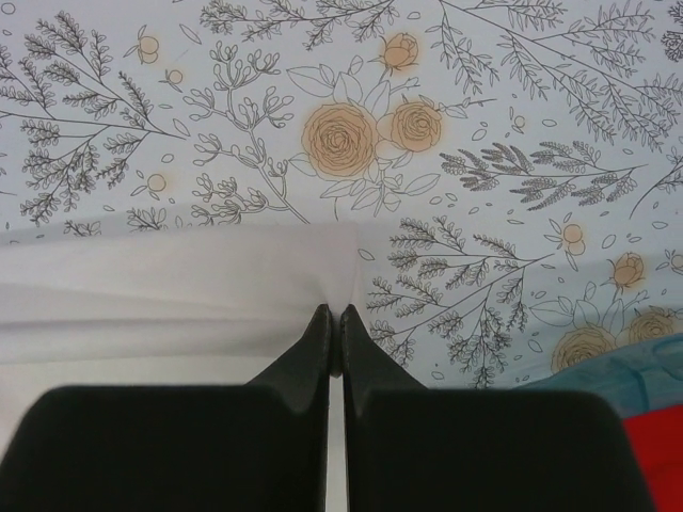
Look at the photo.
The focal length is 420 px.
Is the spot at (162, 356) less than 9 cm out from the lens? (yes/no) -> no
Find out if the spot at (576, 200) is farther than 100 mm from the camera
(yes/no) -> yes
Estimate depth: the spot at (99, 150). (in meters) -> Close to 0.211 m.
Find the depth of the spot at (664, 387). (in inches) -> The camera is 5.8 in from the spot at (664, 387).
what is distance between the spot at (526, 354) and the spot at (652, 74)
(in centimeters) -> Best guess: 16.9 cm.
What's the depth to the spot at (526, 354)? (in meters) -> About 0.230 m from the camera.
